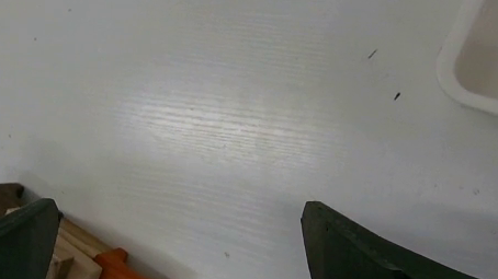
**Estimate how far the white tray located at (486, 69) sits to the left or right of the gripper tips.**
6.5 in right

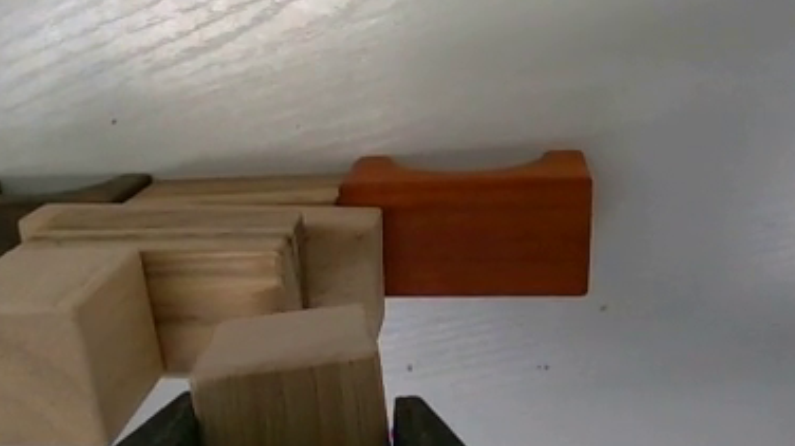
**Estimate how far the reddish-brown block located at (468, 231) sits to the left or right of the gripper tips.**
1.5 in right

